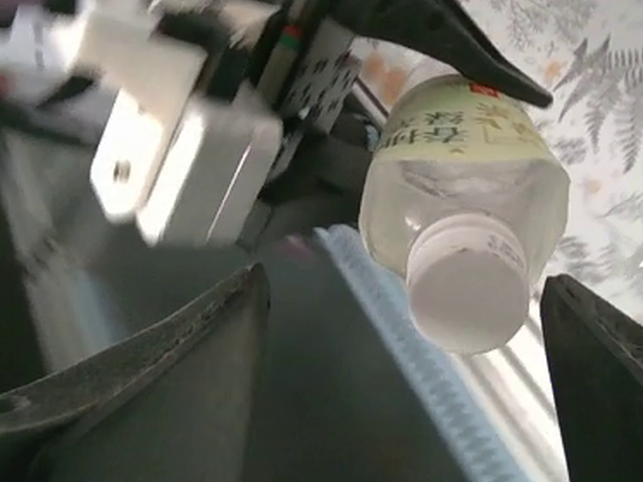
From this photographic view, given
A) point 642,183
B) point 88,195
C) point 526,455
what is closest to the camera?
point 642,183

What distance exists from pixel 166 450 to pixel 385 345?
0.525 meters

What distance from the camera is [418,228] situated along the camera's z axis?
7.27 inches

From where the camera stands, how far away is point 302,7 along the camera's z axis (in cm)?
21.1

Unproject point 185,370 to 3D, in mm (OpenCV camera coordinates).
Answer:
(-19, 18, 99)

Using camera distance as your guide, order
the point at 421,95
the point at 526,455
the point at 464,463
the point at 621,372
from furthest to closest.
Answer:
the point at 464,463 > the point at 526,455 > the point at 421,95 > the point at 621,372

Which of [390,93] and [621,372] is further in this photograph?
[390,93]

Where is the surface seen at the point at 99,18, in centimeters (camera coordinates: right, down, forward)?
(-4.7, -4.7, 14.8)

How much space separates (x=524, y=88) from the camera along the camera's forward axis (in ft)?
0.864

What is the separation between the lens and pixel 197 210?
0.593 feet

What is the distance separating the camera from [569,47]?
20.74 inches

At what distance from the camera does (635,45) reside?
488mm

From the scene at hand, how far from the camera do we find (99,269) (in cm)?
95.9

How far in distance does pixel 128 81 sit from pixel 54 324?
36.29 inches

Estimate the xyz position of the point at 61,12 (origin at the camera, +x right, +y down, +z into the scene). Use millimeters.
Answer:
(-55, -49, 150)

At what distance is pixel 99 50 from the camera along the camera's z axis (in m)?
0.152

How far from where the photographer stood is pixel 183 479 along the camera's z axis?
100 mm

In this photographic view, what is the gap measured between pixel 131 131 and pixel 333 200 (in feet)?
0.326

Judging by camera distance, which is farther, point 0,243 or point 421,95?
point 0,243

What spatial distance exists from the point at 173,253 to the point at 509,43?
47.9cm

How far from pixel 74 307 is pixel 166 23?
88.6cm

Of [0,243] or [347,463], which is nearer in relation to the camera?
[347,463]

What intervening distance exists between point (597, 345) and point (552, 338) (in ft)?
0.108
